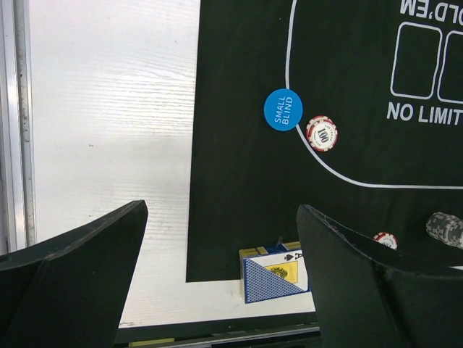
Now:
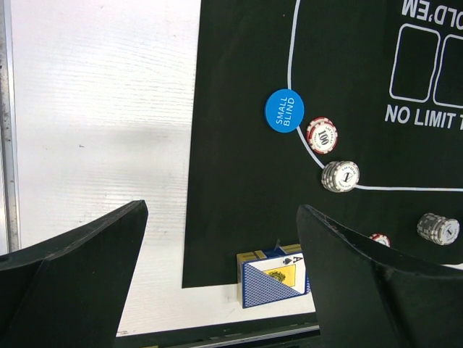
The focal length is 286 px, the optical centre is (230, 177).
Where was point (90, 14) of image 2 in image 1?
[99, 24]
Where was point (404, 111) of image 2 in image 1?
[407, 108]
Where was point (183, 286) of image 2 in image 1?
[187, 280]
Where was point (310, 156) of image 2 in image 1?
[311, 154]
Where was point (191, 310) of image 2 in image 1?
[195, 304]
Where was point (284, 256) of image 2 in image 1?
[286, 252]
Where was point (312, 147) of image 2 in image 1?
[312, 145]
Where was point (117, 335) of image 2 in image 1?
[123, 327]
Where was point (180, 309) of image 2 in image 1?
[184, 303]
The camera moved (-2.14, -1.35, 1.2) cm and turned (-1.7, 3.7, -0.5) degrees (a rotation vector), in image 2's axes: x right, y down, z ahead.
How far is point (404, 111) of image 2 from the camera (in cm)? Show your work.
Same point in image 1: (407, 108)
Lens distortion: small
With the camera's turn undone = (407, 108) rotated by (1.7, -3.7, 0.5) degrees = (384, 103)
Shift in x = 384 − 404 = -20 px
Pixels from centre = 384 − 230 = 154 px
Depth = (focal length × move right − pixels from centre × move ahead) / shift = (286 × (-2.14) − 154 × 1.2) / (-20) = (-612.04 − 184.8) / (-20) = -796.84 / (-20) = 39.8 cm
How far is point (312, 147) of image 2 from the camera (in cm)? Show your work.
Same point in image 1: (312, 145)
Lens distortion: small
With the camera's turn undone = (312, 145) rotated by (1.7, -3.7, 0.5) degrees = (293, 138)
Shift in x = 293 − 312 = -19 px
Pixels from centre = 293 − 230 = 63 px
Depth = (focal length × move right − pixels from centre × move ahead) / shift = (286 × (-2.14) − 63 × 1.2) / (-19) = (-612.04 − 75.6) / (-19) = -687.64 / (-19) = 36.2 cm
